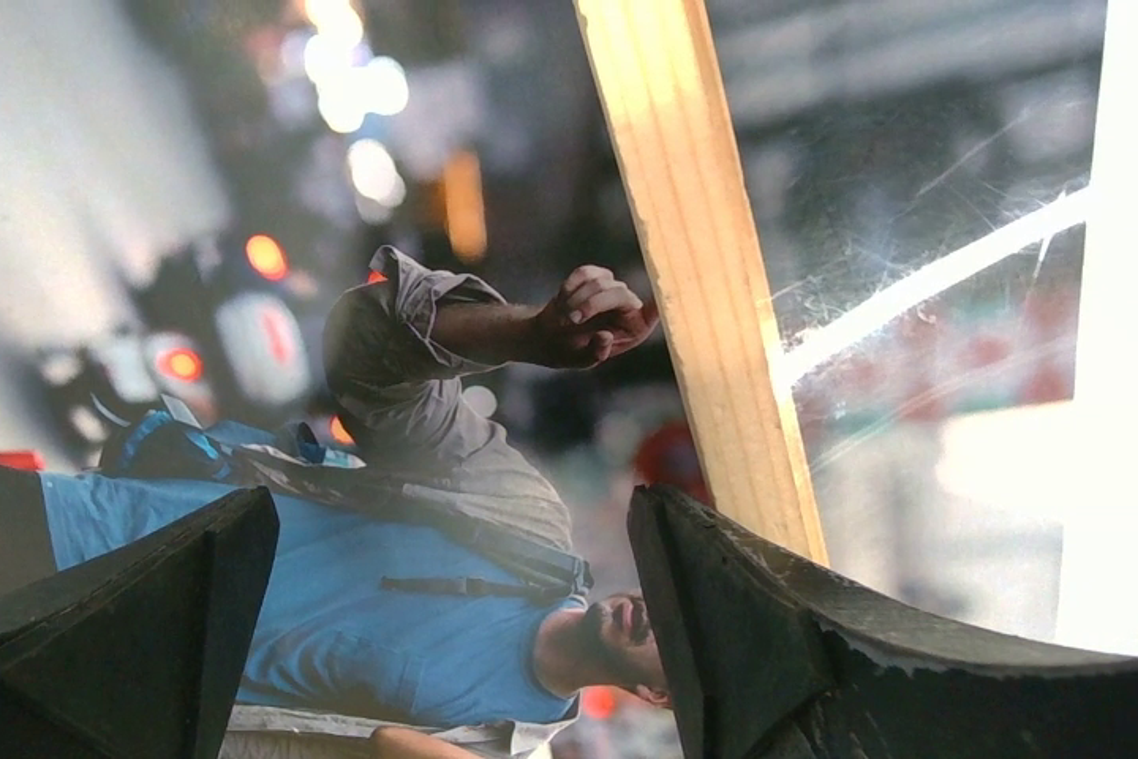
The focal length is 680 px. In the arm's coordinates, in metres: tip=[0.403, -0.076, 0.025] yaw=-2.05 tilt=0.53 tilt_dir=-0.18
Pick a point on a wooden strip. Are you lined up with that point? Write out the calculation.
Wooden strip: at (647, 38)
Going straight down, the gripper lands at: (465, 481)
Error right in the image ~ 0.034 m
Error up in the image ~ 0.091 m
Image right, in the arm's axes = (cos(yaw), sin(yaw)) = (cos(-2.05), sin(-2.05)) = (-0.461, -0.887)
Image up, in the arm's axes = (-sin(yaw), cos(yaw)) = (0.887, -0.461)
Move = error right * image right + error up * image up = 0.034 * (-0.461, -0.887) + 0.091 * (0.887, -0.461) = (0.065, -0.072) m
Goal = tip + move = (0.403, -0.076) + (0.065, -0.072) = (0.468, -0.148) m
Length of the move = sqrt(0.065**2 + (-0.072)**2) = 0.097 m
Lined up (within 0.02 m)? 0.097 >= 0.02, so no
